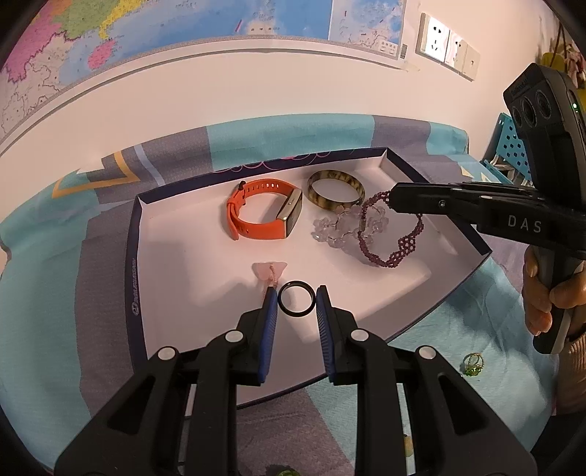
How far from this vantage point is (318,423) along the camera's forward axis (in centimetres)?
10.0

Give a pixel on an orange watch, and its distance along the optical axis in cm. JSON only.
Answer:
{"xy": [256, 227], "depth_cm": 17.3}

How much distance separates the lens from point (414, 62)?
26.2cm

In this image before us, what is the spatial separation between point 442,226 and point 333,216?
0.426 feet

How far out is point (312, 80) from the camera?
9.79 inches

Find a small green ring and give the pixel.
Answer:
(473,363)

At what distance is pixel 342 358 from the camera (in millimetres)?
70

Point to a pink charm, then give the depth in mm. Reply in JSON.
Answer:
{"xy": [269, 269], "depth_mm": 165}

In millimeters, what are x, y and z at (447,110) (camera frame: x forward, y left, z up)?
(372, -355, 291)

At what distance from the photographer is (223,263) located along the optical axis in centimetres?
16.7

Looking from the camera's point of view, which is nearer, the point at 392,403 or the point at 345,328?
the point at 392,403

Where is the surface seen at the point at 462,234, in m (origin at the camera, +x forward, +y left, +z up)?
(0.191, -0.178, 0.001)

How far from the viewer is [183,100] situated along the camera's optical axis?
20.4 centimetres

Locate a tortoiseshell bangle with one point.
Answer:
(330, 206)

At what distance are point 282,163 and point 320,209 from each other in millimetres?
61

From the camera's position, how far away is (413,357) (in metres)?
0.066

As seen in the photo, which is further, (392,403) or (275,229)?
(275,229)

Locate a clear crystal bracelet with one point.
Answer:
[333, 229]

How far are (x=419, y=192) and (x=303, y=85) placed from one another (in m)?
0.220

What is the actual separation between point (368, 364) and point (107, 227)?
0.833ft

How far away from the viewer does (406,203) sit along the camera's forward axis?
14.0 cm

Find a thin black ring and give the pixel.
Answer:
(295, 314)

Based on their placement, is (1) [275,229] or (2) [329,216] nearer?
(1) [275,229]
